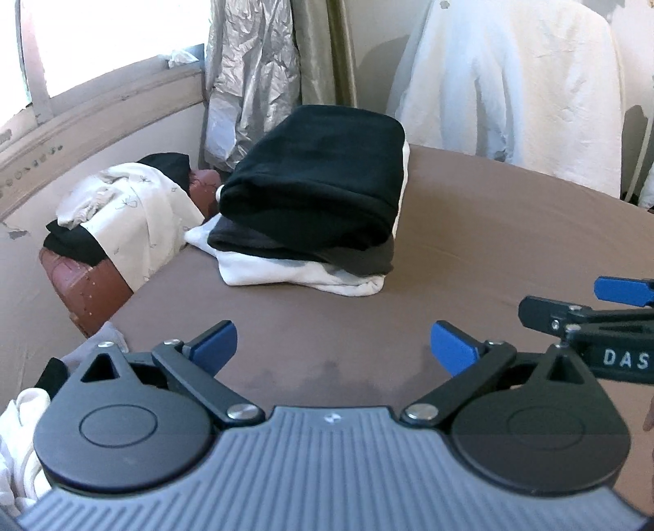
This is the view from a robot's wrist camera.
Could you estimate how far pixel 434,42 is from the camera? No need to be exact. Use a full sentence.
Answer:
Pixel 434,42 lies at roughly 774 mm from the camera.
Between pixel 406,241 and pixel 137,54, what's the distance? No need to be exact. Use a full sentence.
Answer:
As the crow flies, pixel 406,241 to pixel 137,54 is 874 mm.
Any idea how far pixel 365,54 is from pixel 434,42? No need to be exact. Use a full sentence.
Answer:
Pixel 365,54 and pixel 434,42 are 443 mm apart.
